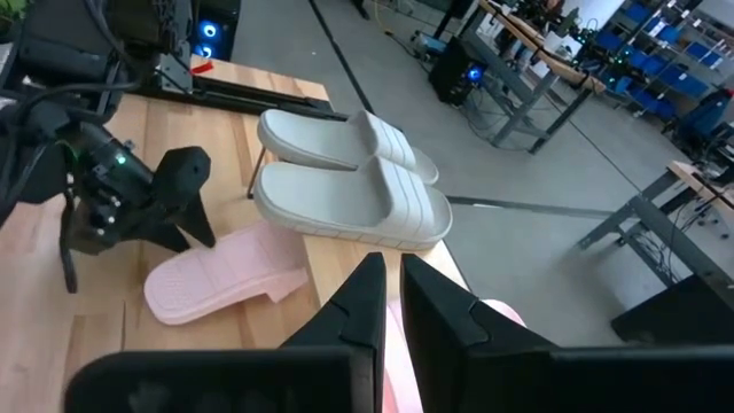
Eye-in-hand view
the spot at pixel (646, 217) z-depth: 249.3 cm
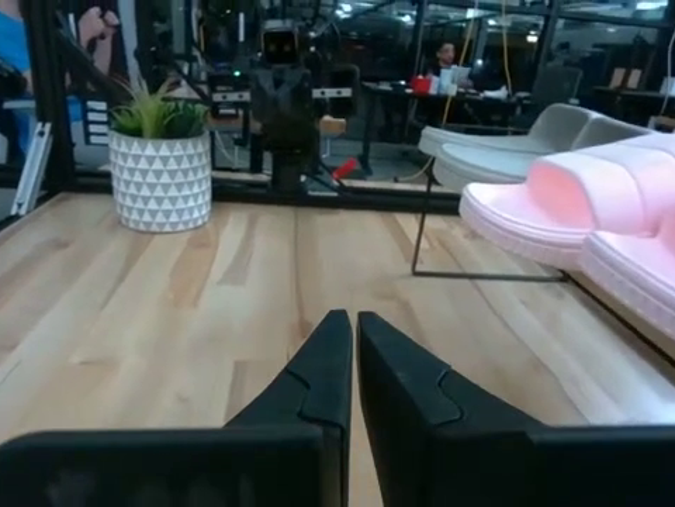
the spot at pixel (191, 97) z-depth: 59.5 cm
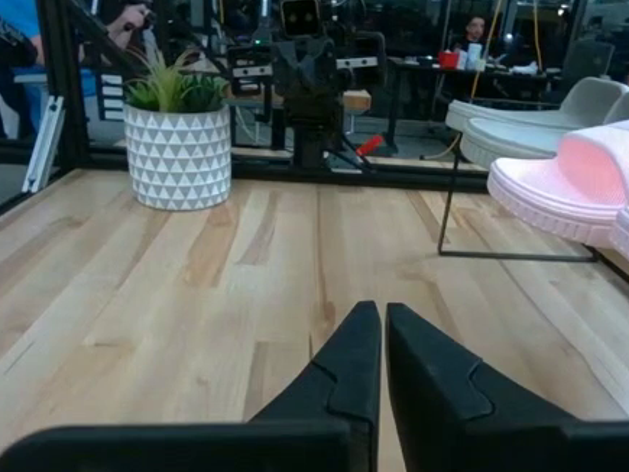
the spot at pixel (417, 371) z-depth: 7.9 cm
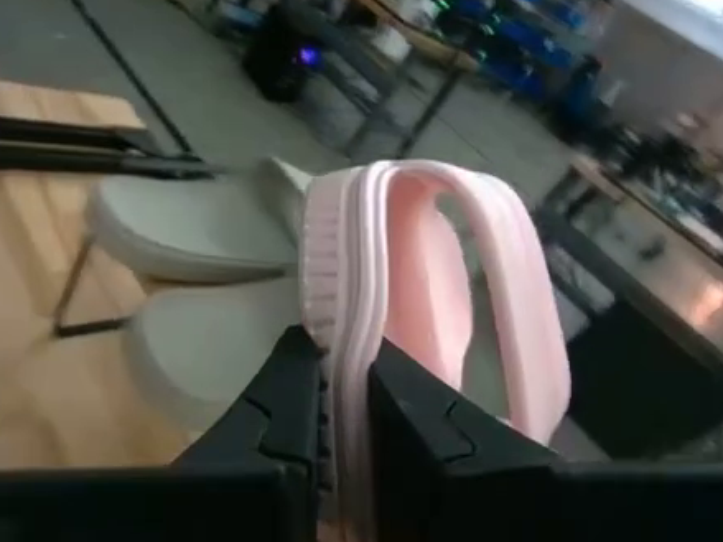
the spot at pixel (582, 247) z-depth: 284.2 cm
